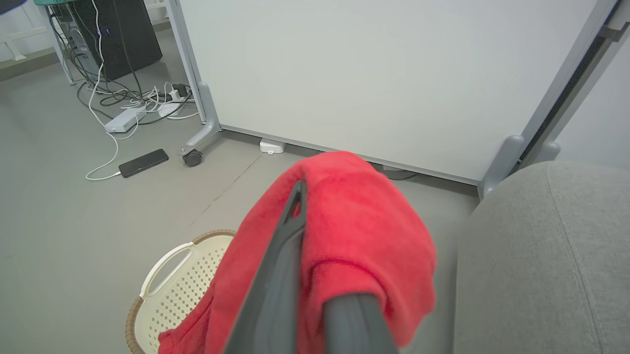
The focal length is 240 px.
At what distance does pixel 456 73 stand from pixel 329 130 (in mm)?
370

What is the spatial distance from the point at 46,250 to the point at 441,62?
1.118 metres

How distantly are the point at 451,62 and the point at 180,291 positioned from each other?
738mm

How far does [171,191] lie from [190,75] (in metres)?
0.412

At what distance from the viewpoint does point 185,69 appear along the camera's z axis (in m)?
0.833

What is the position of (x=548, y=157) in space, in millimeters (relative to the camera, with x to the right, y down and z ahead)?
(577, -43, 563)

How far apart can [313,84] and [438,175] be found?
0.458m

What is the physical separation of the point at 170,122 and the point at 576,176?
4.325 ft

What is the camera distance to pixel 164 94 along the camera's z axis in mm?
1274

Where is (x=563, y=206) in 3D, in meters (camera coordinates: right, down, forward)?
(0.304, 0.039, 0.276)

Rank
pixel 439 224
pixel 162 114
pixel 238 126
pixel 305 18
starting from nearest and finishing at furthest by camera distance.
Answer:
pixel 305 18, pixel 439 224, pixel 238 126, pixel 162 114

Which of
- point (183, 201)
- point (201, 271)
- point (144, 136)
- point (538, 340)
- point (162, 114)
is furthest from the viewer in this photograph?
point (162, 114)

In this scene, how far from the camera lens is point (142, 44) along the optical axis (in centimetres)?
169.6

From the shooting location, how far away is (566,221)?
260 mm

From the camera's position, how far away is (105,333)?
469 mm

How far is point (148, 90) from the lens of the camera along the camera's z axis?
4.588 ft

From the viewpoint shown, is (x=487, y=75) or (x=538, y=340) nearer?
(x=538, y=340)

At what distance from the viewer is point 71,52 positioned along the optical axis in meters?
1.381

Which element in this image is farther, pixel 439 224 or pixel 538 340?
pixel 439 224

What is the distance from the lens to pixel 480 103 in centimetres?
55.5

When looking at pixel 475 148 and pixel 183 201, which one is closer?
pixel 475 148

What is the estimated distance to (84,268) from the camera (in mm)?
575

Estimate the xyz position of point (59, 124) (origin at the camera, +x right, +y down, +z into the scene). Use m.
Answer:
(-1.240, -0.244, 1.116)
